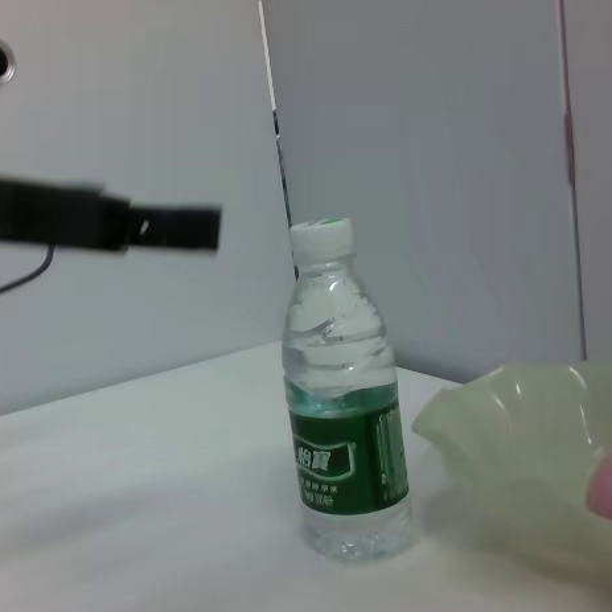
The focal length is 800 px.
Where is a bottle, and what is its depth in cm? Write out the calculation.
Location: (348, 391)
Edges: (322, 220), (360, 559)
Span in the image = sqrt((360 - 322)^2 + (559 - 220)^2) = 341 px
Physical span ≈ 17.9 cm
Distance from the camera = focal length * physical span / span in the image = 800 * 17.9 / 341 = 42.0 cm
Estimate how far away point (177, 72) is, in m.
0.835
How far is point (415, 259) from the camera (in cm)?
72.4
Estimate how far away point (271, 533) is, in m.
0.474
